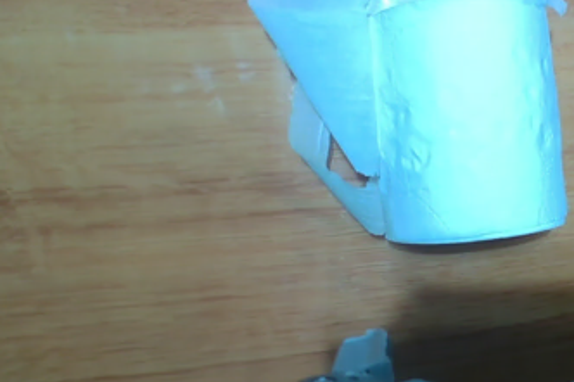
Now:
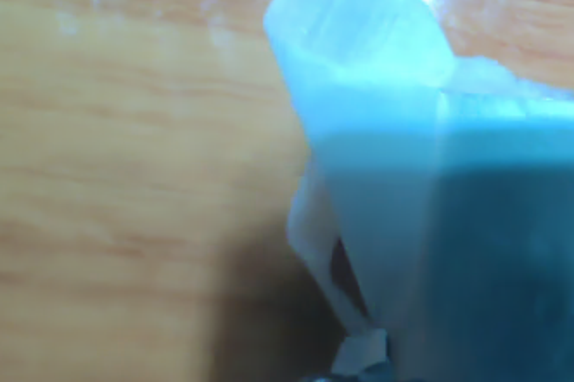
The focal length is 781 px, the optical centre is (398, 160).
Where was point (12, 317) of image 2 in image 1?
[116, 253]
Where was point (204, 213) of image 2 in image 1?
[237, 155]
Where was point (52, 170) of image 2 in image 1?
[129, 143]
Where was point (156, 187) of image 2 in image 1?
[201, 142]
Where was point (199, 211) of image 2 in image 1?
[233, 154]
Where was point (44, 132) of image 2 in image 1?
[119, 118]
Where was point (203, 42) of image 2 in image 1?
[216, 36]
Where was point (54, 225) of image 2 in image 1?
[135, 182]
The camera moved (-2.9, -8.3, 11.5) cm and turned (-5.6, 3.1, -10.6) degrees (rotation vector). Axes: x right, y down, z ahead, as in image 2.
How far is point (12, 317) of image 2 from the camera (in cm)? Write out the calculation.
Match in image 1: (116, 253)
Lens distortion: small
Corrected for the turn = (116, 253) rotated by (5.6, -3.1, 10.6) degrees = (63, 120)
Disparity in y = 120 - 317 = -197 px
Pixels from centre = 120 - 160 = -40 px
Depth = (focal length × move down - pixels from centre × move ahead) / disparity = (781 × (-8.3) - (-40) × 11.5) / (-197) = (-6482.3 - (-460)) / (-197) = -6022.3 / (-197) = 30.6 cm
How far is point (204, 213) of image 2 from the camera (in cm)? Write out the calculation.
Match in image 1: (237, 155)
Lens distortion: small
Corrected for the turn = (237, 155) rotated by (5.6, -3.1, 10.6) degrees = (202, 44)
Disparity in y = 44 - 213 = -169 px
Pixels from centre = 44 - 160 = -116 px
Depth = (focal length × move down - pixels from centre × move ahead) / disparity = (781 × (-8.3) - (-116) × 11.5) / (-169) = (-6482.3 - (-1334)) / (-169) = -5148.3 / (-169) = 30.5 cm
